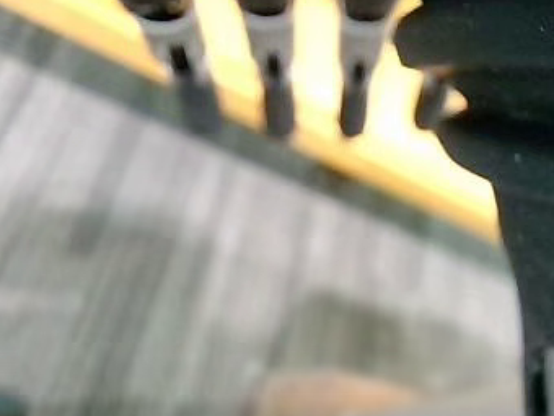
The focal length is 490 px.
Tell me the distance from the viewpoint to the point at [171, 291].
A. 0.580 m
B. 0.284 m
A

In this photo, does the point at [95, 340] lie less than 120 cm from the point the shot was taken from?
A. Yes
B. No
A

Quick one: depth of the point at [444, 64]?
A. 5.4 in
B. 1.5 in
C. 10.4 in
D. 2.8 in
D

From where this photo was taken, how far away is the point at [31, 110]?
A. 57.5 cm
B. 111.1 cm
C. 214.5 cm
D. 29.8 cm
A

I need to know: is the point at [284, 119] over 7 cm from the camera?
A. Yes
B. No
A

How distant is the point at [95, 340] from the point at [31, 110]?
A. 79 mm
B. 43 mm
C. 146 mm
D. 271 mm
D

